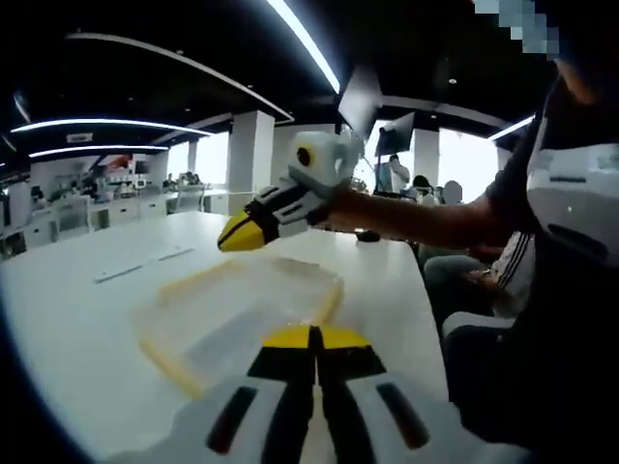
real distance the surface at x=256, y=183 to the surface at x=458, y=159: 4.7 meters
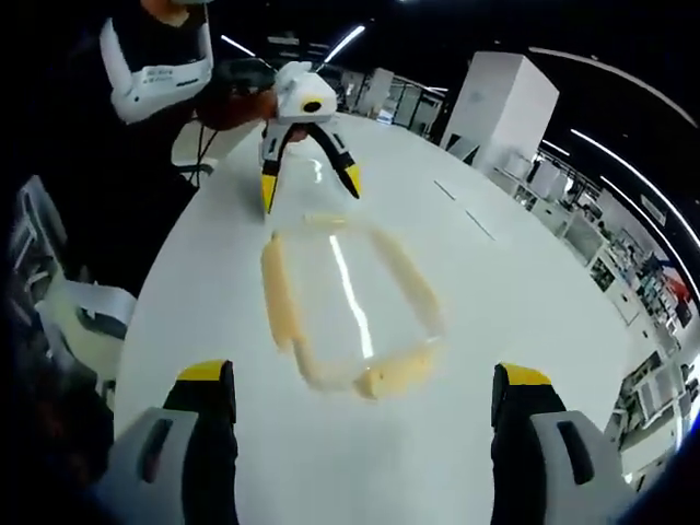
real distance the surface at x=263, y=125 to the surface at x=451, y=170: 0.8 meters
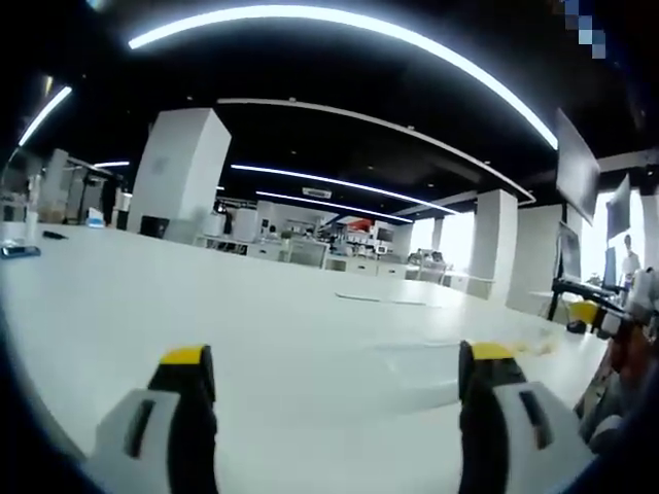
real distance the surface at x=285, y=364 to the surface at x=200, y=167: 3.2 meters
